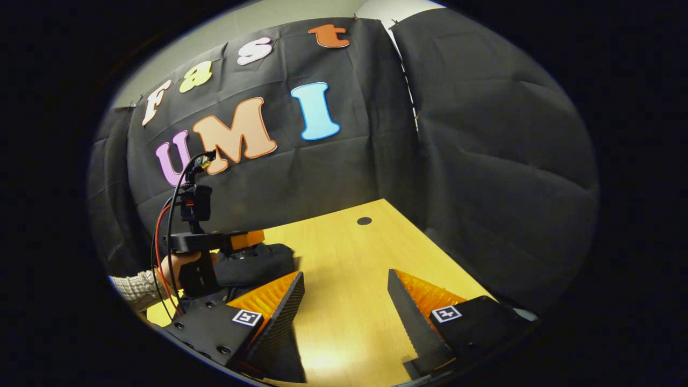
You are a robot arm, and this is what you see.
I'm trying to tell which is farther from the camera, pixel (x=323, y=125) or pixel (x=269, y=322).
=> pixel (x=323, y=125)
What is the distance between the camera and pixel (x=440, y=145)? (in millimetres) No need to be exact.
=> 641 millimeters
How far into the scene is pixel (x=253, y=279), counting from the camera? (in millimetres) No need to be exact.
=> 372 millimeters
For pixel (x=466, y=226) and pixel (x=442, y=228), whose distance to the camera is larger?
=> pixel (x=442, y=228)
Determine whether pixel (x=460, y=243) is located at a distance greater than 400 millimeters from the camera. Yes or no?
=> yes
